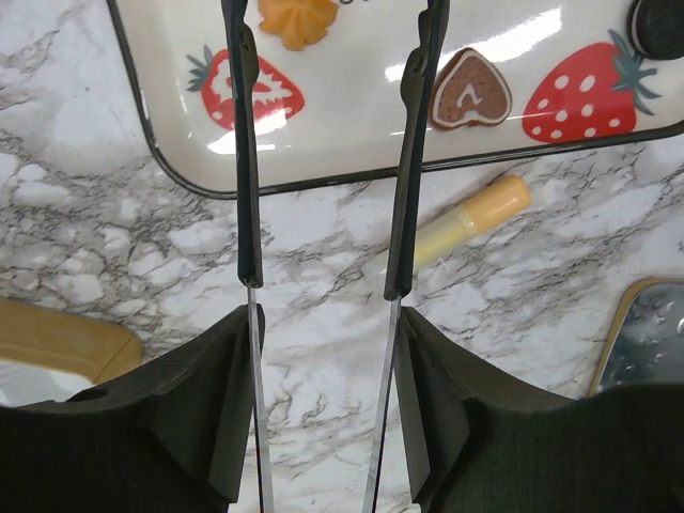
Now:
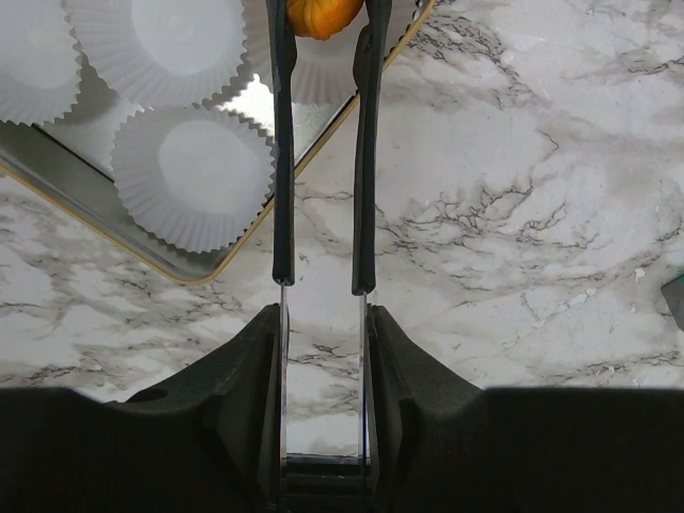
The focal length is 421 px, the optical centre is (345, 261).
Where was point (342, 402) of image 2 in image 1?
out of view
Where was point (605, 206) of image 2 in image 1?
[352, 384]
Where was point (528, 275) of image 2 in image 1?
[329, 443]
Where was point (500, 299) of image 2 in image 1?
[321, 464]
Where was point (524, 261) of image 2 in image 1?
[319, 436]
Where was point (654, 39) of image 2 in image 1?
[305, 286]
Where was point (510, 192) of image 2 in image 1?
[277, 404]
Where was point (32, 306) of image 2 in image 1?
out of view
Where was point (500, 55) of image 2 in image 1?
hidden
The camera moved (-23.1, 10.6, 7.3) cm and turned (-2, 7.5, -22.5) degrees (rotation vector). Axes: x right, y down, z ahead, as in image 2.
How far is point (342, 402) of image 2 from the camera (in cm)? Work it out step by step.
Match in image 1: out of view, so can't triangulate
Depth by eye ≈ 31.0 cm
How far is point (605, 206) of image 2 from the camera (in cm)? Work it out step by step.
Match in image 1: (352, 384)
Lens distortion: small
Without the rotation = (352, 384) rotated by (2, -7.5, 22.5) degrees = (253, 353)
Shift in x = 253 − 605 = -352 px
Pixels from centre = 253 − 345 = -92 px
Depth = (focal length × move right − pixels from centre × move ahead) / shift = (421 × (-23.1) − (-92) × 7.3) / (-352) = (-9725.1 − (-671.6)) / (-352) = -9053.5 / (-352) = 25.7 cm
